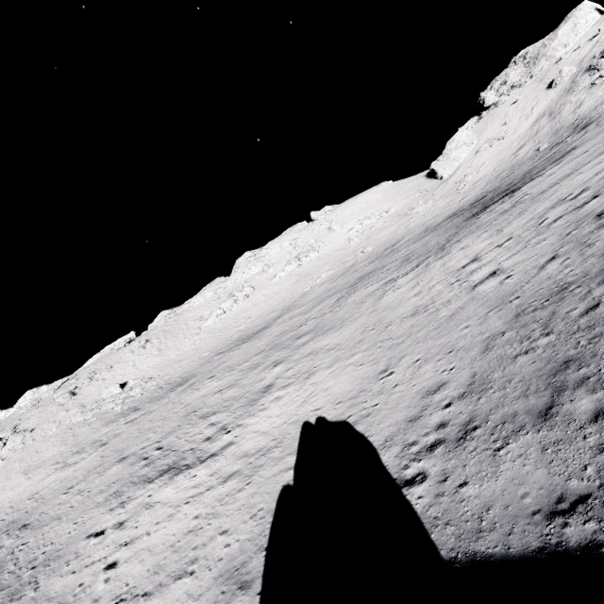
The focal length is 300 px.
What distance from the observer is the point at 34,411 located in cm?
4541

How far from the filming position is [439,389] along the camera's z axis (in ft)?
38.0

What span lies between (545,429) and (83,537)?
21.7m

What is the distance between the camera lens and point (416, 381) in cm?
1284

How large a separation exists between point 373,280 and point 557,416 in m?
22.9

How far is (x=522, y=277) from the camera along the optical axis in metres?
13.7

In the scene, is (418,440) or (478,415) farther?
(418,440)

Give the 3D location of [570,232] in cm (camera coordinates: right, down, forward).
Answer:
(1229, -318, 1383)

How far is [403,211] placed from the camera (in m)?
57.9

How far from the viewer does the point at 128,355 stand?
53594 mm

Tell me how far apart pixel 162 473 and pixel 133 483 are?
88.2 inches

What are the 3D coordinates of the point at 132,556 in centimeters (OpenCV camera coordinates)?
(-735, 1104, 1311)

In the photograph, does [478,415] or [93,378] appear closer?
[478,415]

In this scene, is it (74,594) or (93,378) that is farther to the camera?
(93,378)

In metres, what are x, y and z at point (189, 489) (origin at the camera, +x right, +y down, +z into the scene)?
(-5.84, 9.70, 15.63)

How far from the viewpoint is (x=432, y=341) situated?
14.5m

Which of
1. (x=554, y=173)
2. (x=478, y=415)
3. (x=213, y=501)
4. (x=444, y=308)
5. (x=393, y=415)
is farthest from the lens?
(x=554, y=173)

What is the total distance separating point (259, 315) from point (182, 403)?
24006 mm

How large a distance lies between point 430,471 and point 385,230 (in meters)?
51.1

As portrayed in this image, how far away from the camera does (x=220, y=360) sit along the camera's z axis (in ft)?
122

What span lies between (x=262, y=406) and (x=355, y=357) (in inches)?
272

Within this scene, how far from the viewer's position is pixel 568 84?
148ft

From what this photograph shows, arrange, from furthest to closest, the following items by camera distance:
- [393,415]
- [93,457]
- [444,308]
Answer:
1. [93,457]
2. [444,308]
3. [393,415]
